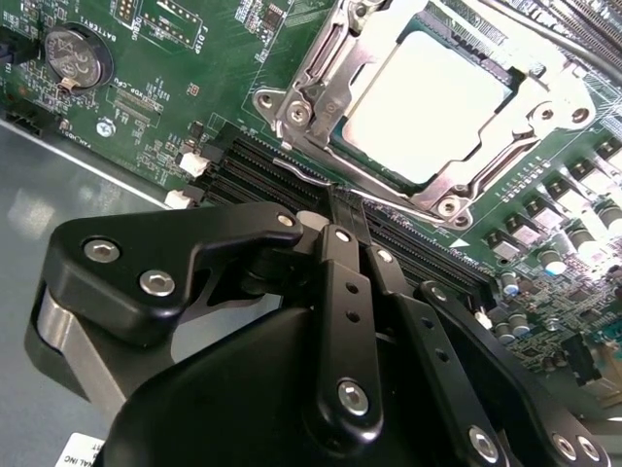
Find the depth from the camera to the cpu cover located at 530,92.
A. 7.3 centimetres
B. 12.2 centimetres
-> B
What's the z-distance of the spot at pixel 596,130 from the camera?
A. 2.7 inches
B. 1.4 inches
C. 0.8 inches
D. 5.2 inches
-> D
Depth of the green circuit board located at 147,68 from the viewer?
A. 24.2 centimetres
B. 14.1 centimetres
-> B
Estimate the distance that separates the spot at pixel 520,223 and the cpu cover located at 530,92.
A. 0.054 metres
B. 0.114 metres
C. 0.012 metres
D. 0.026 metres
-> A
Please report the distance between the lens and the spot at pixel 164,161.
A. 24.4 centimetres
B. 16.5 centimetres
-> B
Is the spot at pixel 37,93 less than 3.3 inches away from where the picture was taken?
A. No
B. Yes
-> A
